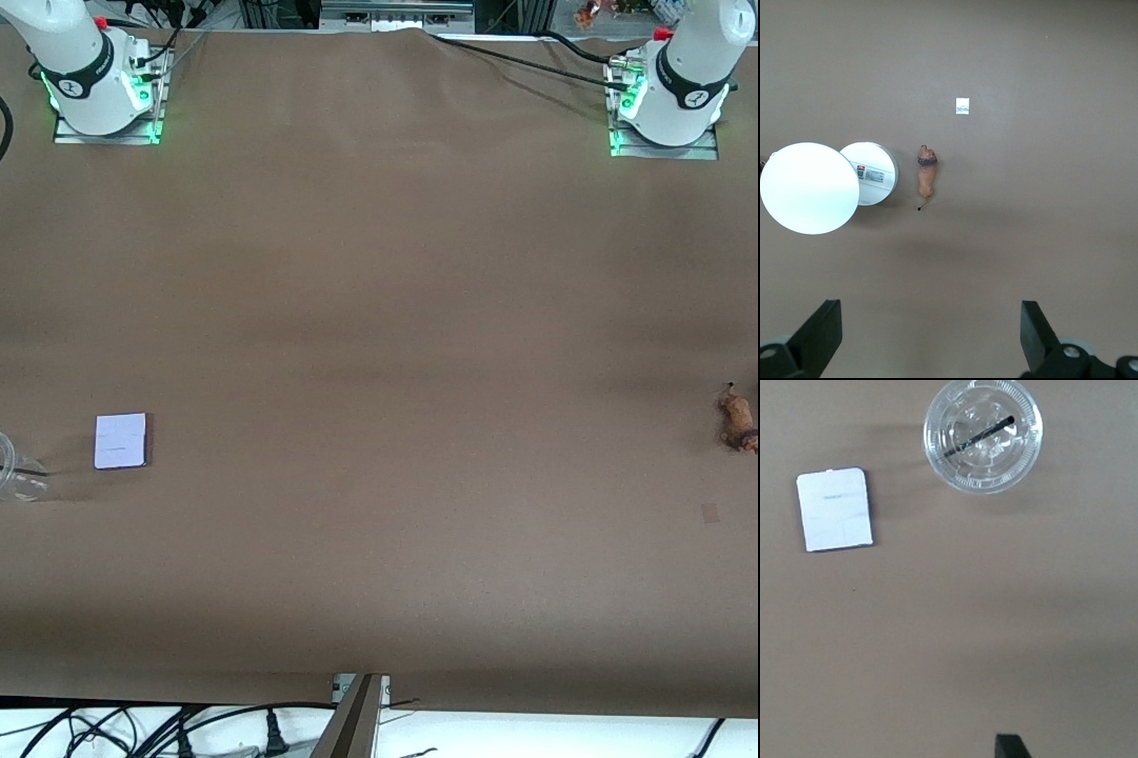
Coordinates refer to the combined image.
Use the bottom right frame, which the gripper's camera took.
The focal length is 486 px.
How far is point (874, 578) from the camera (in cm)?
55.6
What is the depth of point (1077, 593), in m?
0.561
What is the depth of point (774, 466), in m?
0.535
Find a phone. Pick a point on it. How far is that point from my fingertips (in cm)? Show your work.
Where the fingertips would meet: at (857, 746), depth ≈ 16.4 cm
Phone: at (836, 512), depth ≈ 53.5 cm
Ahead = object depth - fingertip depth = 53.5 - 16.4 = 37.1 cm
Right of the fingertips ≈ -4.7 cm
Down from the fingertips ≈ -12.3 cm
Straight-line distance = √(ahead² + right² + down²) = √(37.1² + (-4.7)² + (-12.3)²) = 39.4 cm
